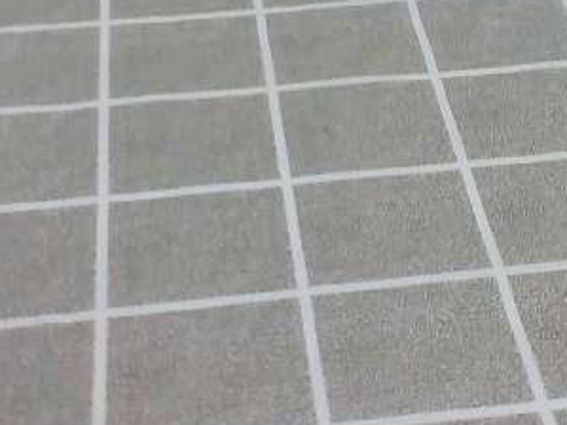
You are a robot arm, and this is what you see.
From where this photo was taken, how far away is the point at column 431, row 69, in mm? 335mm
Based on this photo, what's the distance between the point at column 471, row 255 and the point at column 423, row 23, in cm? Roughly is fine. 10cm
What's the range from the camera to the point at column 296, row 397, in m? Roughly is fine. 0.26m
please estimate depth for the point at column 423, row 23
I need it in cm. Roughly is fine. 35cm
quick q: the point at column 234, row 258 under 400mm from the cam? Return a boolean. true
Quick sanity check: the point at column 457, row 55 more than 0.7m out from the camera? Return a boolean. false
